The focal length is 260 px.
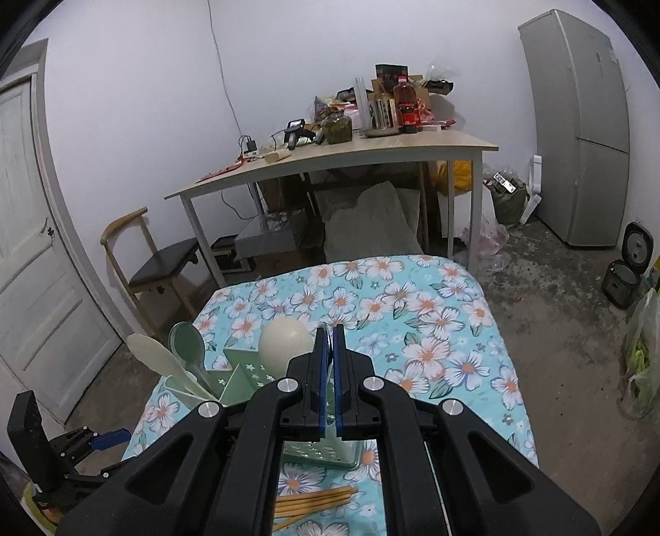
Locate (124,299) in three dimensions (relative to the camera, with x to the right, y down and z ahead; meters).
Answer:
(-1.167, 0.171, 1.093)

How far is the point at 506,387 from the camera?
0.826 feet

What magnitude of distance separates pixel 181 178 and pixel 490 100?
2.353 metres

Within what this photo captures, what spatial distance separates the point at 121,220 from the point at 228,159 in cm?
114.9

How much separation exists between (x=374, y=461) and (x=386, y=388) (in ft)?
0.783

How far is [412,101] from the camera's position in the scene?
924mm

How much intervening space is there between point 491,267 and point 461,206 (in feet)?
1.342

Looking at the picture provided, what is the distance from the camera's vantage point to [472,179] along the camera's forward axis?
0.631 m

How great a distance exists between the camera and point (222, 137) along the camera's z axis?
6.030 ft

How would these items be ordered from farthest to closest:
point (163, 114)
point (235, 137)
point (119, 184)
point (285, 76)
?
point (235, 137)
point (285, 76)
point (163, 114)
point (119, 184)

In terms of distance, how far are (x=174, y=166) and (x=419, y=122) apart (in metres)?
1.532

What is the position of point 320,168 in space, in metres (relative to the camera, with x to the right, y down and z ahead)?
(-0.028, -0.302, 0.735)

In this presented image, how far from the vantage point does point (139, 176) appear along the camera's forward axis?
114.7 centimetres

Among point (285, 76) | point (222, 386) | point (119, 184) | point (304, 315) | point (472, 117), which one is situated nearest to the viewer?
point (222, 386)

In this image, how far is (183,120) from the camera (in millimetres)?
1407

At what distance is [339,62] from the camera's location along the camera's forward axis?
4.862 feet

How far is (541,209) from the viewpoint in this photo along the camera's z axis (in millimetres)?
1456

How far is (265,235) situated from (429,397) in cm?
99.3

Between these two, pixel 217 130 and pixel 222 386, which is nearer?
pixel 222 386

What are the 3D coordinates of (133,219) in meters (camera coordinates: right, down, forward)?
(-1.130, -0.288, 1.130)

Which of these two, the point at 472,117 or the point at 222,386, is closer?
the point at 222,386

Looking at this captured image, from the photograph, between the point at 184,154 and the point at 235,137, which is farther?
the point at 235,137

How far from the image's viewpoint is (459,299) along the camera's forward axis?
0.410 meters
